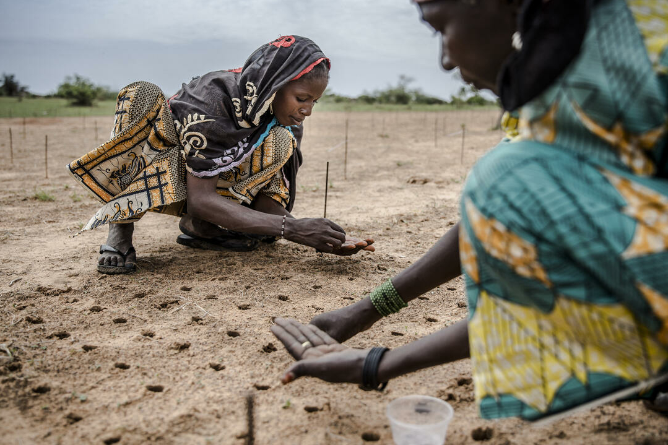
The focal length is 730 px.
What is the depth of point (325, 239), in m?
1.917
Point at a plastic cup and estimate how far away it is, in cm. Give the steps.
Position in the image: (419, 419)
Endpoints: (388, 419), (451, 420)
Apparent span = sqrt((451 - 388)^2 + (420 - 419)^2) = 63 px
Actual span: about 10.9 cm
Depth = focal length * actual span / apparent span = 730 * 10.9 / 63 = 126.3 cm
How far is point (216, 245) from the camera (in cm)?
217.6
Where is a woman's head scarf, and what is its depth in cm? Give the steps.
Position in the image: (240, 106)
Endpoints: (186, 159), (309, 39)
Apparent span = sqrt((309 - 186)^2 + (159 - 39)^2) = 172 px
Actual span: about 44.6 cm
Depth = focal length * actual span / apparent span = 730 * 44.6 / 172 = 189.3 cm
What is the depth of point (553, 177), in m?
1.027
